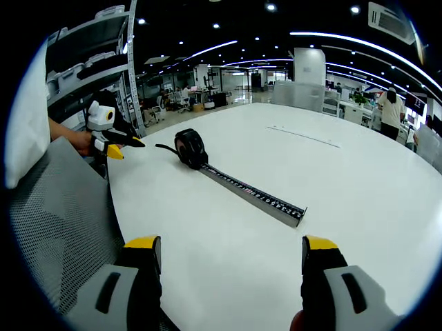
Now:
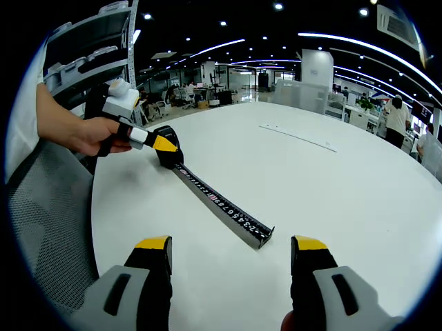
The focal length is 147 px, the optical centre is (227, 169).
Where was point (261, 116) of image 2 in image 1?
[265, 117]
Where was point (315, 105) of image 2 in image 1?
[310, 102]
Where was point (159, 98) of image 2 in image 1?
[155, 103]
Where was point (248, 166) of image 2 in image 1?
[268, 163]
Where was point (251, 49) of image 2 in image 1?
[243, 50]
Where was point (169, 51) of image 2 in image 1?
[162, 55]
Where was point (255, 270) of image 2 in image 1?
[296, 245]
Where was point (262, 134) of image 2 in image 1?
[271, 135]
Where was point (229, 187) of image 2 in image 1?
[257, 182]
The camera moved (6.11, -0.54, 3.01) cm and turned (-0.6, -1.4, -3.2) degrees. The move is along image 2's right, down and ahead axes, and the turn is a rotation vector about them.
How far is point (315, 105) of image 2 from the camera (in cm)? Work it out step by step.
Match in image 1: (310, 102)
Lens distortion: too large to triangulate
Depth by eye: about 84.8 cm
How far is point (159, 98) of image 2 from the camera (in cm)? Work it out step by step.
Match in image 1: (155, 103)
Lens distortion: too large to triangulate
Depth by eye: about 412.3 cm
